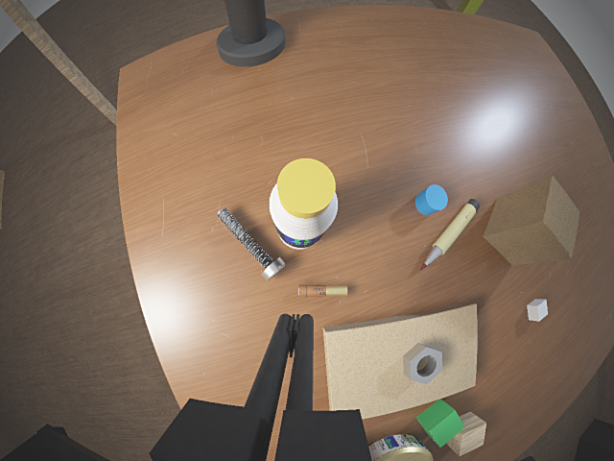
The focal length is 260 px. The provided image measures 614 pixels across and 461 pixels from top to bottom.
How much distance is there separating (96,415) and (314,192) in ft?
5.41

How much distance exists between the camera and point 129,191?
0.24 meters

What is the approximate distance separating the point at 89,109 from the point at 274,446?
72.21 inches

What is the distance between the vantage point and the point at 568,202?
0.17 metres

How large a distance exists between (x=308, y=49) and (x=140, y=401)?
1417 mm

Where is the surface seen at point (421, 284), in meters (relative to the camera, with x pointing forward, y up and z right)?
(0.244, -0.055, 0.116)

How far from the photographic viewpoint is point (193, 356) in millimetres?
221

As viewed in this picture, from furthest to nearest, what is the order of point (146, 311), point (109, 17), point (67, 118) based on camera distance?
point (109, 17)
point (67, 118)
point (146, 311)

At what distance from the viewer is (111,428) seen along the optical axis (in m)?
0.81

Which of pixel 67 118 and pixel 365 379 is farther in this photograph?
pixel 67 118

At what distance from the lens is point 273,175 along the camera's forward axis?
0.835 ft

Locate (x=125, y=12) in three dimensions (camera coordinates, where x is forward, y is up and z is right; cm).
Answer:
(126.2, 182.2, -151.8)

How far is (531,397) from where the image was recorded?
22.4 cm

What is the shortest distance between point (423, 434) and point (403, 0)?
7.799ft

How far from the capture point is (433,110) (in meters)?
0.28

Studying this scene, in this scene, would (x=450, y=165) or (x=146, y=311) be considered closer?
(x=146, y=311)

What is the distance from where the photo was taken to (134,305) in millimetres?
944
